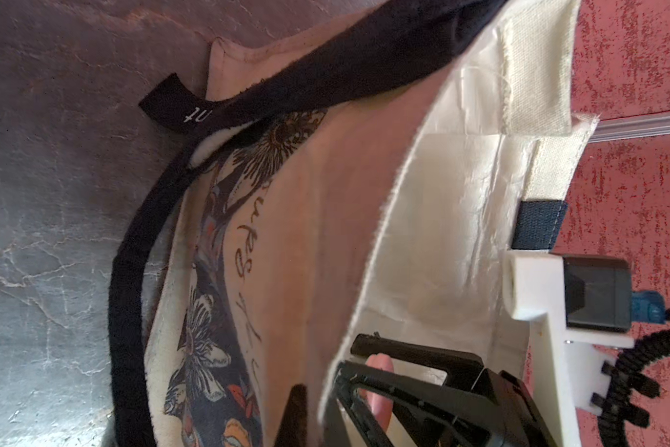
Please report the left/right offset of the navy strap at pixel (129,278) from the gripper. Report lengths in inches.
5 in to the left.
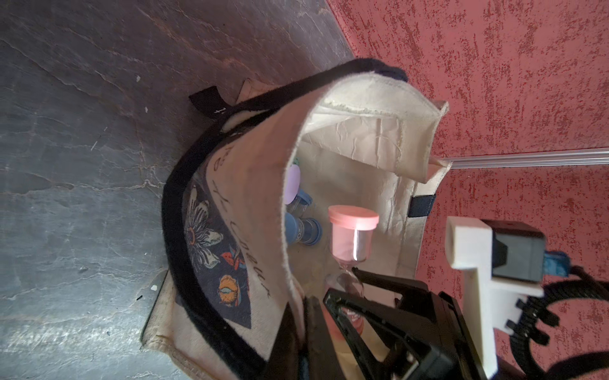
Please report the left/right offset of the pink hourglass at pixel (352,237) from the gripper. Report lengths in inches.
2 in to the right.
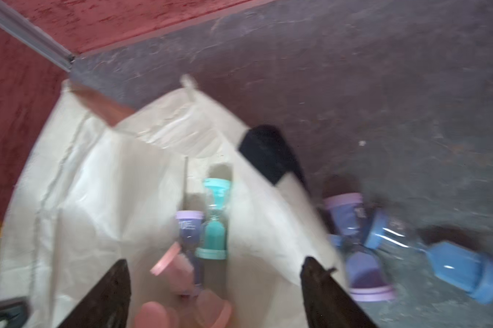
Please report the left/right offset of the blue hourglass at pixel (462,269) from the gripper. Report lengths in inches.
9 in to the right.
